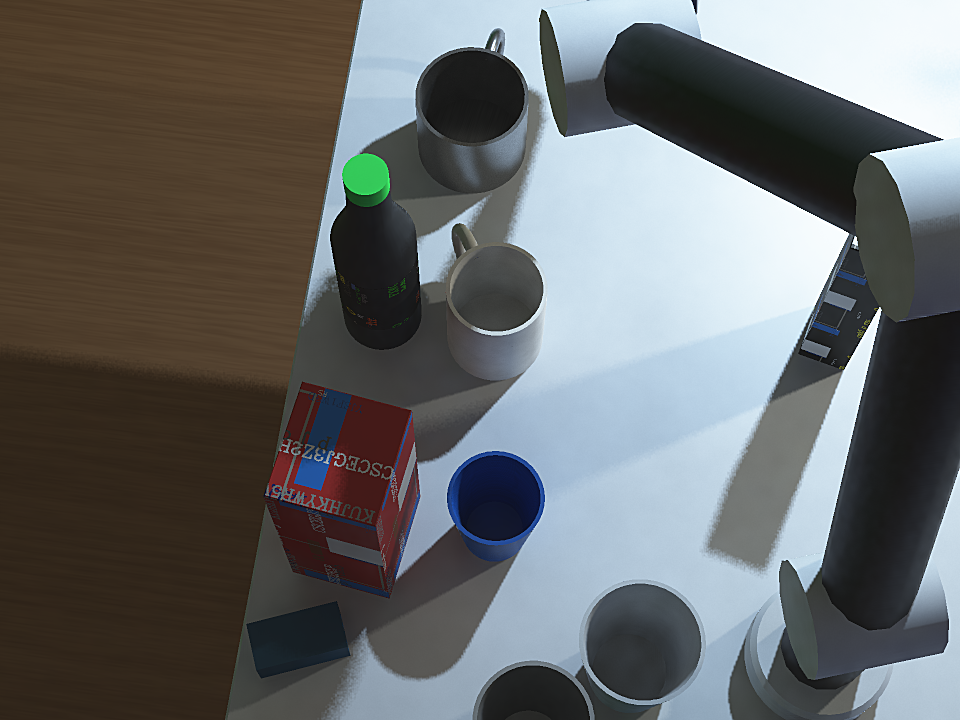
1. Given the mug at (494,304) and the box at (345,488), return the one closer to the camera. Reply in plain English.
The box is closest.
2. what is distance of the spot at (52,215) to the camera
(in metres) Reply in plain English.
About 2.34 meters.
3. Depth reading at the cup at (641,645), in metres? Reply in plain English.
Estimated at 1.22 meters.
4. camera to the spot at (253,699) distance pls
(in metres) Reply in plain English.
1.21 meters.
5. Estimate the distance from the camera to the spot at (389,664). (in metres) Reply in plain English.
1.22 meters from the camera.
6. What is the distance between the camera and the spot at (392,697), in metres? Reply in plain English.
Somewhere near 1.21 meters.
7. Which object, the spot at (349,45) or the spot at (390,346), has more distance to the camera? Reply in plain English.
My answer is the spot at (349,45).
